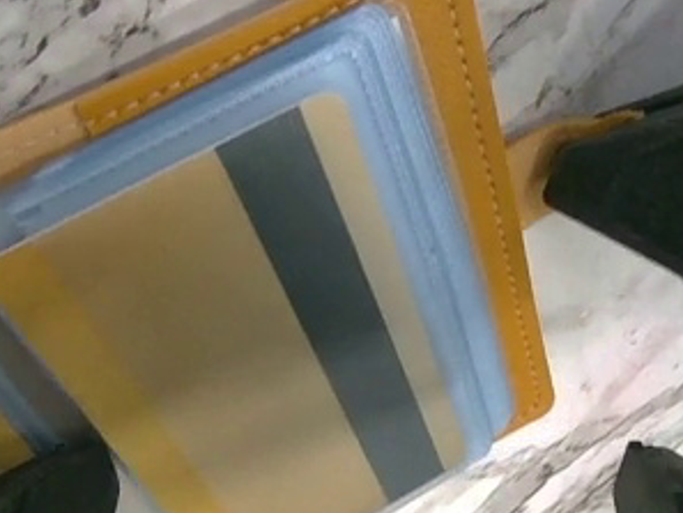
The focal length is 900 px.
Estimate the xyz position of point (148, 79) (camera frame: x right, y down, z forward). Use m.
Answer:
(-0.026, -0.024, 0.127)

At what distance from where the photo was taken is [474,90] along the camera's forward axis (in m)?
0.15

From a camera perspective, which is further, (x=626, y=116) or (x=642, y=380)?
(x=642, y=380)

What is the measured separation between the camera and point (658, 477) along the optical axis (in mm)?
127

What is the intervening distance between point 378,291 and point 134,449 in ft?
0.15

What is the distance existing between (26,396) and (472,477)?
0.371 feet

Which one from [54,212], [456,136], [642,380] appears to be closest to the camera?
[54,212]

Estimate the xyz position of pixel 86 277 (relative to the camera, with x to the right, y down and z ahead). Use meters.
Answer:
(-0.035, 0.003, 0.129)

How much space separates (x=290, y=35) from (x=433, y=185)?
0.03 m

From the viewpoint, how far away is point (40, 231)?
4.89 inches

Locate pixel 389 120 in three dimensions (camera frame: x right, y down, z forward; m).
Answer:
(0.007, -0.020, 0.137)

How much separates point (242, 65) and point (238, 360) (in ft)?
0.15

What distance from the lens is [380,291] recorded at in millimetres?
149

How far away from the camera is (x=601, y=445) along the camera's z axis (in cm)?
22.7

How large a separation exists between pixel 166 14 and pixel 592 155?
2.97 inches

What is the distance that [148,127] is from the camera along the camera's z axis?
126 millimetres

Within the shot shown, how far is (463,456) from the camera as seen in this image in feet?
0.58

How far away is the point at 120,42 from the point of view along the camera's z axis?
0.13m

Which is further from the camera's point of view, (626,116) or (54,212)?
(626,116)

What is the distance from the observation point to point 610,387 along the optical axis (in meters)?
0.22

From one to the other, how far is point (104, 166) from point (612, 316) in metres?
0.13

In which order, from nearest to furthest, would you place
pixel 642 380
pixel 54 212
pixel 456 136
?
1. pixel 54 212
2. pixel 456 136
3. pixel 642 380

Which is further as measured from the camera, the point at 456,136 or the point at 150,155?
the point at 456,136
